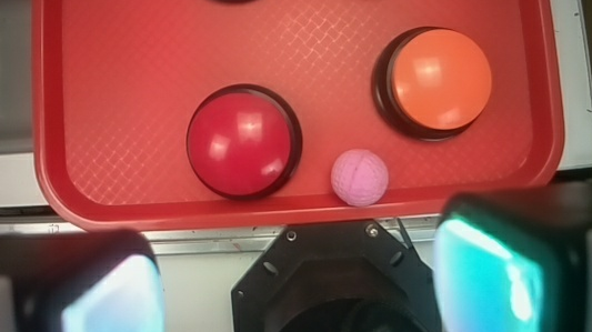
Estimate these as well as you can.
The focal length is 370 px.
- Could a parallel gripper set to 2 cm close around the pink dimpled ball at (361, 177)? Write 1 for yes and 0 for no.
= 0
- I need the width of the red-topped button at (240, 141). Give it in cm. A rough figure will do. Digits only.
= 8
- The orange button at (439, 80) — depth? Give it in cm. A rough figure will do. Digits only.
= 26
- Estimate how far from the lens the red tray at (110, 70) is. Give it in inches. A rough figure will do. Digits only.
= 11
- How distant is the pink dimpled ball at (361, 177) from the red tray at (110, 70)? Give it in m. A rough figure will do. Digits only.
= 0.21
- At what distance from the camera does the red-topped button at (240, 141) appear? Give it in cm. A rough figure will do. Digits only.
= 25
